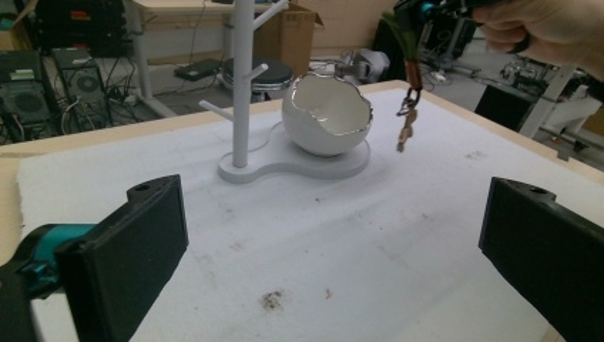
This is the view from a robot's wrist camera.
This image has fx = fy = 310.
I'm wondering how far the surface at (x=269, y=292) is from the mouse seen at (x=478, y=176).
mouse not found
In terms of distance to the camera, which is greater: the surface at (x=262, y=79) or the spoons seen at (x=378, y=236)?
not in the image
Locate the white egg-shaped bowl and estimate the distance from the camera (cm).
(x=326, y=113), 50.7 cm
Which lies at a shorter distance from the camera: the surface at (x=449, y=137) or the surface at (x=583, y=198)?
the surface at (x=583, y=198)
